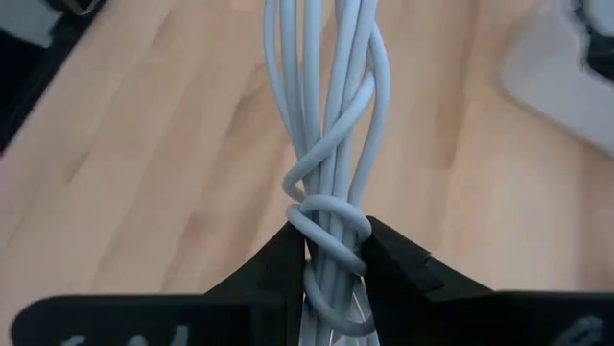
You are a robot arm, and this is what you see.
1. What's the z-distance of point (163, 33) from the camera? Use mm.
Point (163, 33) is at a depth of 272 millimeters.
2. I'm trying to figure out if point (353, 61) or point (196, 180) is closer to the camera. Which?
From the camera's viewpoint, the closer of point (353, 61) and point (196, 180) is point (353, 61).
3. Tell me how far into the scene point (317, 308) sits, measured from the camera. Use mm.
The scene depth at point (317, 308) is 88 millimeters.
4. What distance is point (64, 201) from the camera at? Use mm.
The image puts point (64, 201) at a depth of 226 millimeters.
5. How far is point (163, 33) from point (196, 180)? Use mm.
A straight line from point (163, 33) to point (196, 180) would be 138 millimeters long.
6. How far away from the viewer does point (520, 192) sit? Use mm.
From where the picture was taken, point (520, 192) is about 262 millimeters away.
